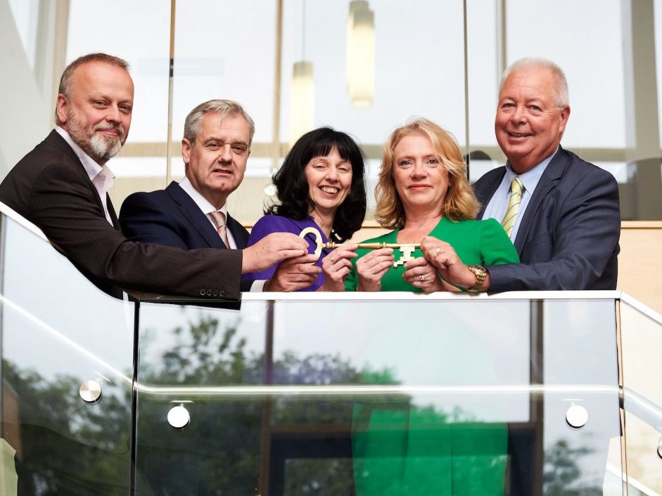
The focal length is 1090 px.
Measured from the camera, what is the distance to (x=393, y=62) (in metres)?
6.81

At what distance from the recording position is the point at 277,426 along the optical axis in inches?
121

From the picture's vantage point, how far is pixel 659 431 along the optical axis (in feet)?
10.2

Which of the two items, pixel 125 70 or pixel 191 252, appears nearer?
pixel 191 252

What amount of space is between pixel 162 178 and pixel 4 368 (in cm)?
371

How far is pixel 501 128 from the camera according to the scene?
4179 millimetres

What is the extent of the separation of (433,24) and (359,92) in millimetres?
650

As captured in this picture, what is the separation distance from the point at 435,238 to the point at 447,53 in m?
3.79

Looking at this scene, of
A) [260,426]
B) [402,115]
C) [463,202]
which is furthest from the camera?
[402,115]

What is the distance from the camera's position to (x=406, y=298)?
3.16m

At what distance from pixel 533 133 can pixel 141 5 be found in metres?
3.64

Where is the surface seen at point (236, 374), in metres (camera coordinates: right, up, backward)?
(-0.27, -0.36, -3.09)

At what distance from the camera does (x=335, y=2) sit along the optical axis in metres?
6.93

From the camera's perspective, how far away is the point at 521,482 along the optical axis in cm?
302

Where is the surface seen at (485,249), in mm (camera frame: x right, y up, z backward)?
(483, -6, -3417)

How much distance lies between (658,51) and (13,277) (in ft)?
15.9

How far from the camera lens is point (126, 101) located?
3794 mm

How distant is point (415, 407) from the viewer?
121 inches

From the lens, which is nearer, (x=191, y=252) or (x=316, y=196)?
(x=191, y=252)

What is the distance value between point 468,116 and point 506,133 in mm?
2542

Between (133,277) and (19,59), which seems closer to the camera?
(133,277)

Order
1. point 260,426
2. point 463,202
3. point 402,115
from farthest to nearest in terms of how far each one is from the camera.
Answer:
point 402,115 > point 463,202 > point 260,426

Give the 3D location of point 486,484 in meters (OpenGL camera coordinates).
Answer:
(0.43, -0.65, -3.03)
